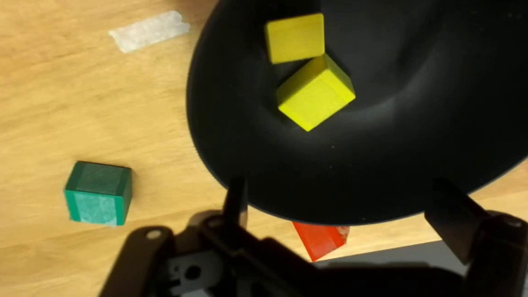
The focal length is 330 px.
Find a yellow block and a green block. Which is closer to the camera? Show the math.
Yellow block: pixel (316, 92), depth ~ 18.4 cm
Green block: pixel (98, 188), depth ~ 23.4 cm
Depths: 18.4 < 23.4
Closer to the camera: yellow block
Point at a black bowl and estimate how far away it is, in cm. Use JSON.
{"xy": [454, 62], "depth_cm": 18.3}
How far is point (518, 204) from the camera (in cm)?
33.5
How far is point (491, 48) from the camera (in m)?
0.166
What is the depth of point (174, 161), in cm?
25.2
